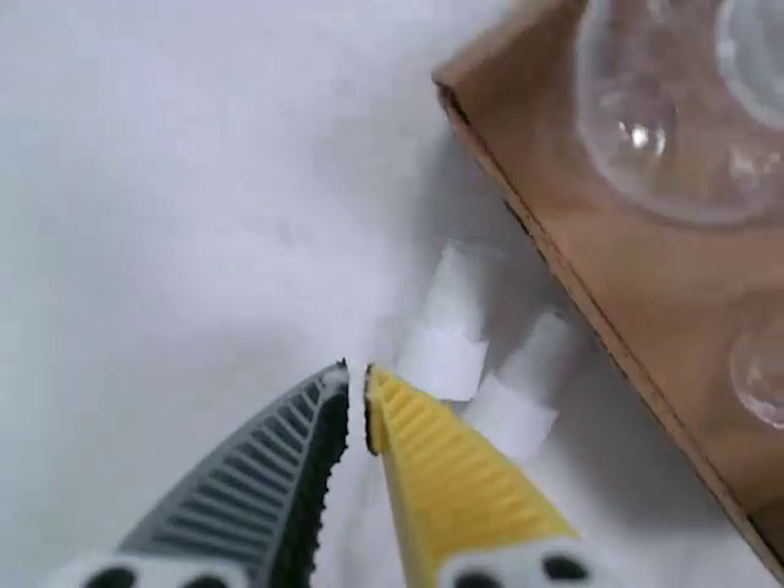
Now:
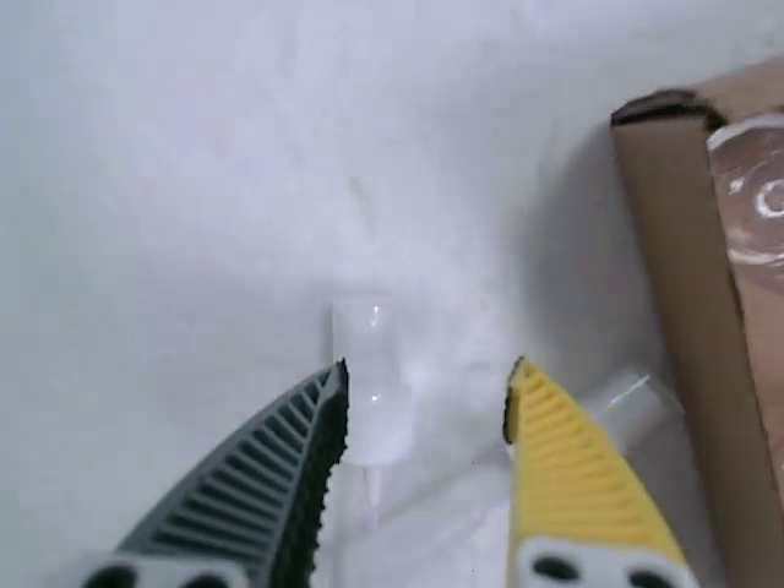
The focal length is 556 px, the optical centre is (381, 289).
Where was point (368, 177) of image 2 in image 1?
[294, 208]
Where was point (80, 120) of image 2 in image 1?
[77, 228]
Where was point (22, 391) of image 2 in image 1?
[82, 459]
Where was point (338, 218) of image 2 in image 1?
[282, 249]
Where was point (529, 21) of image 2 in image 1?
[378, 50]
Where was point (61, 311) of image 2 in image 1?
[96, 384]
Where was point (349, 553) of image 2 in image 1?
[381, 556]
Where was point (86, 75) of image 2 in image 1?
[73, 193]
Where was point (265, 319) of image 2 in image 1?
[249, 350]
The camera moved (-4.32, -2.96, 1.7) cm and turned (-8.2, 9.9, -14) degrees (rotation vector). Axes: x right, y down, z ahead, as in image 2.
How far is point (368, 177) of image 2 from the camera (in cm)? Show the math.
Match in image 1: (294, 208)
Lens distortion: small
Corrected for the turn = (294, 208) rotated by (8.2, -9.9, 14) degrees = (222, 87)
Disparity in x = 222 - 368 = -146 px
Pixels from centre = 222 - 381 = -159 px
Depth = (focal length * move right - pixels from centre * move ahead) / disparity = (556 * (-4.32) - (-159) * 1.7) / (-146) = (-2401.92 - (-270.3)) / (-146) = -2131.62 / (-146) = 14.6 cm
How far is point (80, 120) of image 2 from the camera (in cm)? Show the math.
Match in image 1: (77, 228)
Lens distortion: small
Corrected for the turn = (77, 228) rotated by (8.2, -9.9, 14) degrees = (-38, 36)
Disparity in x = -38 - 80 = -118 px
Pixels from centre = -38 - 381 = -419 px
Depth = (focal length * move right - pixels from centre * move ahead) / disparity = (556 * (-4.32) - (-419) * 1.7) / (-118) = (-2401.92 - (-712.3)) / (-118) = -1689.62 / (-118) = 14.3 cm
